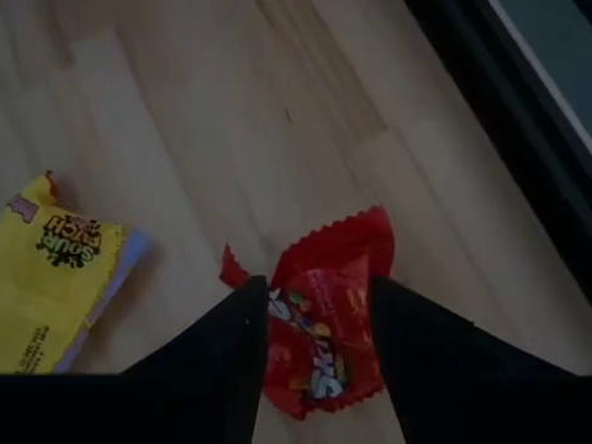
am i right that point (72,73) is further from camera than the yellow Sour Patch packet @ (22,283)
yes
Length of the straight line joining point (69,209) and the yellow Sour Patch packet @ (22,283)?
36 mm
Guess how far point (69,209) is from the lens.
170 mm
